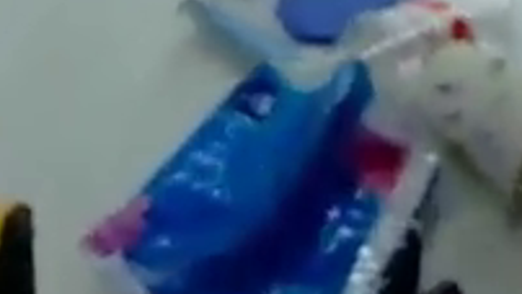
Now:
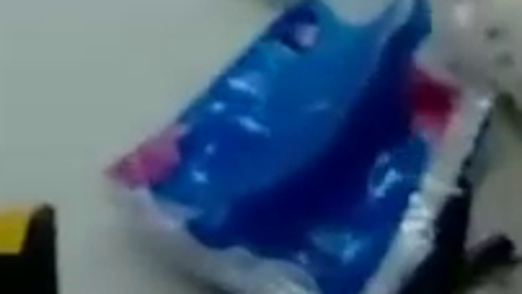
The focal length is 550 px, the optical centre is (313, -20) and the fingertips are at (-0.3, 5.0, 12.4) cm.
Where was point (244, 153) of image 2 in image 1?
[205, 218]
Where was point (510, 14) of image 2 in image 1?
[460, 67]
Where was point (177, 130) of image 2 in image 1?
[142, 200]
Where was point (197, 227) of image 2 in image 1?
[160, 290]
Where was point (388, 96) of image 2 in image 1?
[336, 160]
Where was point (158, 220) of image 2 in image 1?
[126, 285]
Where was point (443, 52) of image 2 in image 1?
[393, 110]
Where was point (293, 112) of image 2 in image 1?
[250, 177]
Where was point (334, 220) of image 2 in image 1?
[288, 275]
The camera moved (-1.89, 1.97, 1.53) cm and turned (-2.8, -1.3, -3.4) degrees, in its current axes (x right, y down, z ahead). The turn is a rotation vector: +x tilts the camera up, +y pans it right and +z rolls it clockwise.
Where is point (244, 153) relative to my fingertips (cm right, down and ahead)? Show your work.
Same point in image 1: (205, 218)
Lens distortion: too large to triangulate
Estimated depth ≈ 17.6 cm
Right of the camera ≈ -2.3 cm
Down from the camera ≈ 5.8 cm
Offset = (right, down, depth) - fingertips = (-2.3, 5.8, 17.6) - (-0.3, 5.0, 12.4) = (-2.0, 0.8, 5.2) cm
Between the fingers? no
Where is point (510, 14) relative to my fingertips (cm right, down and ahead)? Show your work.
Same point in image 1: (460, 67)
Lens distortion: too large to triangulate
Estimated depth ≈ 26.6 cm
Right of the camera ≈ 10.0 cm
Down from the camera ≈ 1.7 cm
Offset = (right, down, depth) - fingertips = (10.0, 1.7, 26.6) - (-0.3, 5.0, 12.4) = (10.3, -3.3, 14.2) cm
Between the fingers? no
